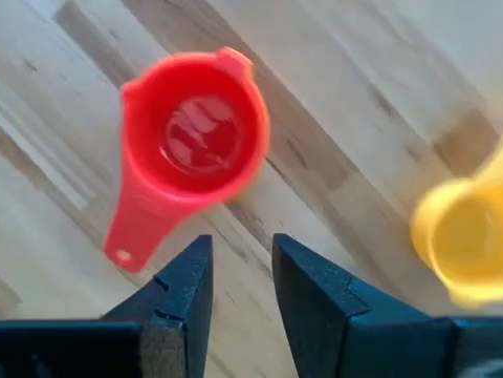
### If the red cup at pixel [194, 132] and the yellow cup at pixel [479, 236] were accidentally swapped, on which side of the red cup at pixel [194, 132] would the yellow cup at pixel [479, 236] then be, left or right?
Left.

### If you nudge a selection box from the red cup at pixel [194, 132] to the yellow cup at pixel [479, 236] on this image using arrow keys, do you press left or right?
Right.

